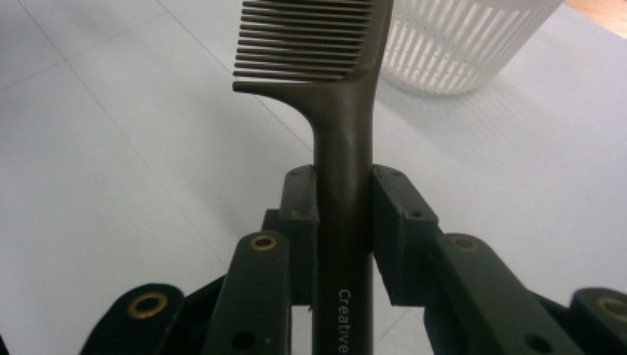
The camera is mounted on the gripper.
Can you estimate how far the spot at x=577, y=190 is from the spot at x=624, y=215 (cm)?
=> 3.1 cm
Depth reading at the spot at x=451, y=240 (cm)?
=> 7.1 cm
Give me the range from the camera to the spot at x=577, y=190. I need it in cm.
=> 22.4 cm
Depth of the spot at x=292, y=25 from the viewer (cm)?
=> 8.6 cm
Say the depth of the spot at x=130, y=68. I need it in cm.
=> 25.3 cm
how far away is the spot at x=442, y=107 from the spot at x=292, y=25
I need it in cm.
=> 19.7 cm
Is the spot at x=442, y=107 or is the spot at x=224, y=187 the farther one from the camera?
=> the spot at x=442, y=107
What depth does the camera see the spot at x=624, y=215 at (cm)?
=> 21.6 cm
